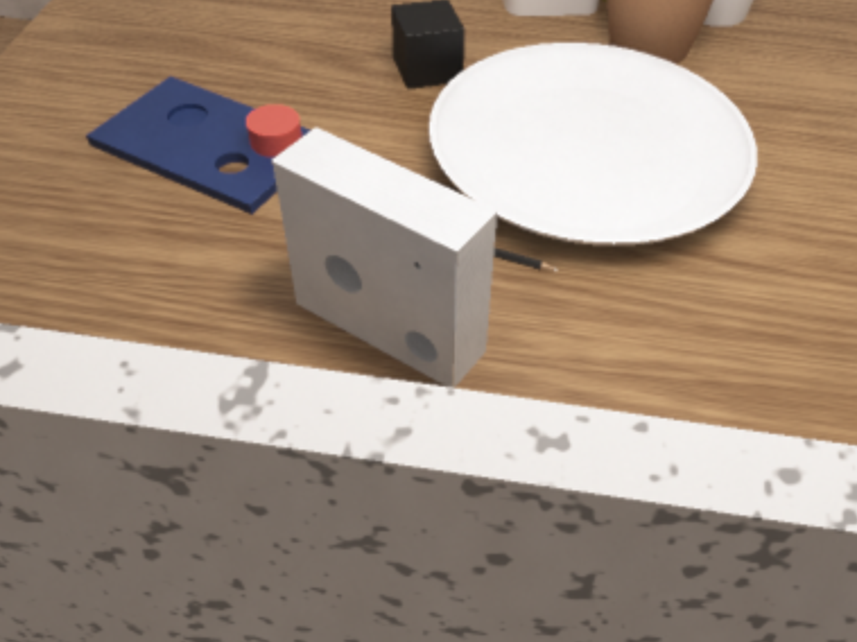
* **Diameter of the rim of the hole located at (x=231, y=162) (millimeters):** 27
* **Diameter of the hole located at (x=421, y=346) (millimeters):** 26
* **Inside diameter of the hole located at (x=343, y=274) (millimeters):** 30
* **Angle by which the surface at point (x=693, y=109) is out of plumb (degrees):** 63
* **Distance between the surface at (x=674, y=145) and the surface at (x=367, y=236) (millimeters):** 352
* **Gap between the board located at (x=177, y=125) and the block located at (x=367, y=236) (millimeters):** 91
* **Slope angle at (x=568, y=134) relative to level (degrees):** 0
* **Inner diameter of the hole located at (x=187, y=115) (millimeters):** 34
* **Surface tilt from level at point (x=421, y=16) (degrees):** 0
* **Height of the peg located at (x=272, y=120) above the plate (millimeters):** 21
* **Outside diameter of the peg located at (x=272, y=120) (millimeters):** 43
